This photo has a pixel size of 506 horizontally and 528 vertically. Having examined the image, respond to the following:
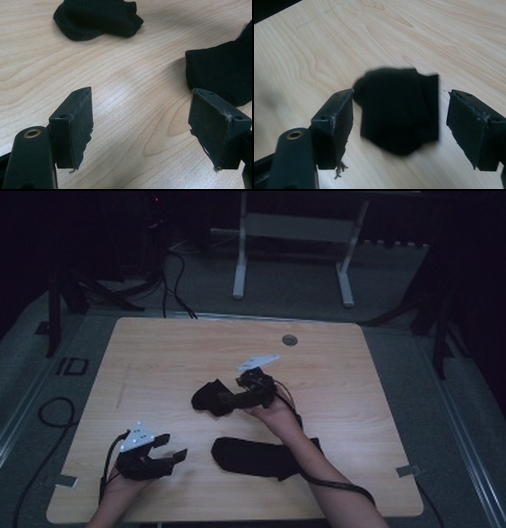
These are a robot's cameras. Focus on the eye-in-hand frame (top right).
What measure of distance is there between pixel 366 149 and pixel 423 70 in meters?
0.124

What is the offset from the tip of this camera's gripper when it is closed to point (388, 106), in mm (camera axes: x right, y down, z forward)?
(-3, 6, 63)

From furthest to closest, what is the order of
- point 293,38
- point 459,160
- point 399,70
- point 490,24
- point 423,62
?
point 293,38, point 490,24, point 423,62, point 399,70, point 459,160

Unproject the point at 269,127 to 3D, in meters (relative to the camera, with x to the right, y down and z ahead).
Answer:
(-0.135, 0.041, 0.213)

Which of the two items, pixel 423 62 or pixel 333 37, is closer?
pixel 423 62

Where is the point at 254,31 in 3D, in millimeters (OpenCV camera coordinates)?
(-237, -120, 326)

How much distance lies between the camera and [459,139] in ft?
0.290

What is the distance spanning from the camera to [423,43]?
25.1 cm

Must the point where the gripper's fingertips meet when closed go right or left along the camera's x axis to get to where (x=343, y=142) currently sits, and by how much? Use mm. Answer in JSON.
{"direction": "left", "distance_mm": 29}

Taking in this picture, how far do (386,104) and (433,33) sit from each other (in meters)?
0.153

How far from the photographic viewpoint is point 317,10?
0.335 metres

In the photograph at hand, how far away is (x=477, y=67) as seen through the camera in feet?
0.714

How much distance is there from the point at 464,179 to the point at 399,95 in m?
0.099

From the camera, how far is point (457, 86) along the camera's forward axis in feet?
0.680

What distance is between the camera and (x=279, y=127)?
0.211 meters

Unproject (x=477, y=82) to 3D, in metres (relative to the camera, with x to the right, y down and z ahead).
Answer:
(0.120, -0.015, 0.206)

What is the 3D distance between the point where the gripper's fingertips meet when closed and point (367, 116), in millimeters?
71

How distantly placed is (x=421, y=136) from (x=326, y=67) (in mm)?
168

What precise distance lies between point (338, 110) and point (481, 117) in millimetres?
62

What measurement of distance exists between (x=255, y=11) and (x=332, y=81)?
28.4cm

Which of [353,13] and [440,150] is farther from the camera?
[353,13]

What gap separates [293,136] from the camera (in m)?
0.068

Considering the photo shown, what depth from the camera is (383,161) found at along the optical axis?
0.174m

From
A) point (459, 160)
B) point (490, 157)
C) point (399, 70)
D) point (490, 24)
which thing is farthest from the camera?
point (490, 24)

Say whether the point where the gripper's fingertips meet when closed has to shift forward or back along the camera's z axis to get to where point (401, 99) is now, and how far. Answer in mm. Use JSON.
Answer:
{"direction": "forward", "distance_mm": 64}

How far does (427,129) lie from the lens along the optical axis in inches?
6.71

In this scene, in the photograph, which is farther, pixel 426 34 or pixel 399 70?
pixel 426 34
